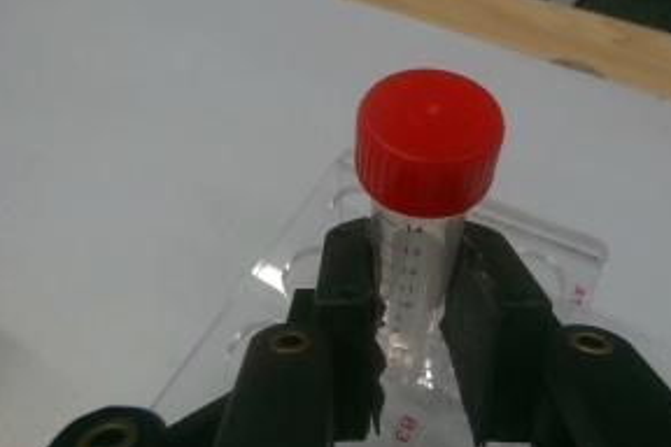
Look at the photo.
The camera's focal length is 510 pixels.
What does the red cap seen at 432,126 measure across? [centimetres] My estimate is 1.6 centimetres.
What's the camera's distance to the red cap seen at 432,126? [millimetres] Approximately 58 millimetres.
